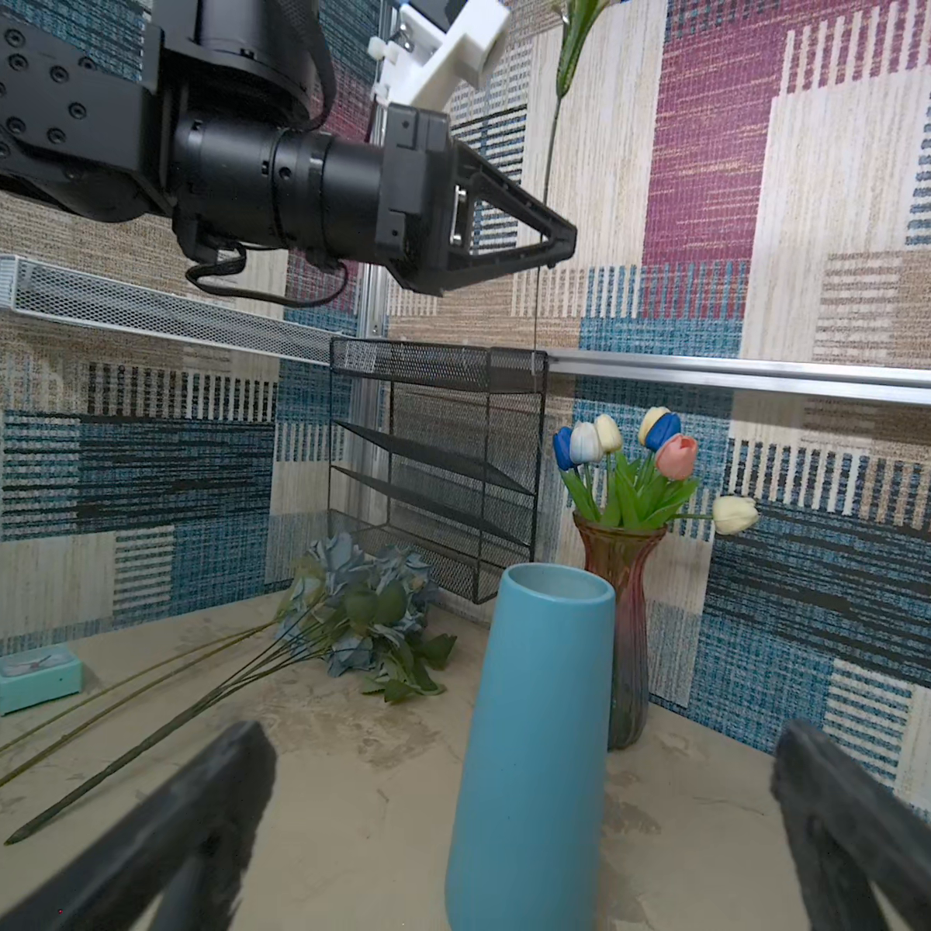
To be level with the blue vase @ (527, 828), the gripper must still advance 11.8cm.
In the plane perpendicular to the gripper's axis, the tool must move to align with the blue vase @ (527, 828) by 0.5cm right and 22.6cm down.
